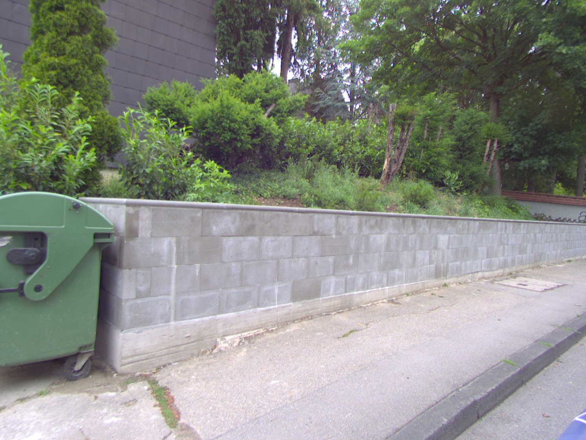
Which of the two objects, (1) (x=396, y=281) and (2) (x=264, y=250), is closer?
(2) (x=264, y=250)

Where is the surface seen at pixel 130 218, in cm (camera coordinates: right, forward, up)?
(-136, 325, 1)

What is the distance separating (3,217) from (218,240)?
1.81m

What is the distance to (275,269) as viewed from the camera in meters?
4.39

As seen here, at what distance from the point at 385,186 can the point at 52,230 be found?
29.6ft

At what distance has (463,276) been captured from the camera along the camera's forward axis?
25.6 feet

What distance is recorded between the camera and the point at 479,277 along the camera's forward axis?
8.15m

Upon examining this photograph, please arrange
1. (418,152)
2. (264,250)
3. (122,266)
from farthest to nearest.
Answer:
(418,152) → (264,250) → (122,266)

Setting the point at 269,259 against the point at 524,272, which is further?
the point at 524,272

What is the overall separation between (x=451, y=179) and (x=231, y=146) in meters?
9.28

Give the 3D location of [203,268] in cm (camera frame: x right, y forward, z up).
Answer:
(-86, 379, -45)

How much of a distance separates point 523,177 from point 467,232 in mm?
18434

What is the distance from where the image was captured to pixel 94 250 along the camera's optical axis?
343 cm

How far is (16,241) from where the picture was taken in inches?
106

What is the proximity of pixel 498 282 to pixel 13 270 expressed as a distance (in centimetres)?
791

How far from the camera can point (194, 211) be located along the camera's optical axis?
144 inches

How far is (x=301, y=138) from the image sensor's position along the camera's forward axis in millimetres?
9852

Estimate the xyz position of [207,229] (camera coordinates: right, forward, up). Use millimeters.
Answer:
(-819, 3762, -87)

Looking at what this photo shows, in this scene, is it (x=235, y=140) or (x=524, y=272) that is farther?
(x=524, y=272)

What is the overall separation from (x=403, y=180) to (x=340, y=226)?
7.33 meters

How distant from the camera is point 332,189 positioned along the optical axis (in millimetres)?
7774

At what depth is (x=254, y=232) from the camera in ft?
13.6

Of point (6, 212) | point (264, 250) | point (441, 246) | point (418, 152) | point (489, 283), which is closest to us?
point (6, 212)
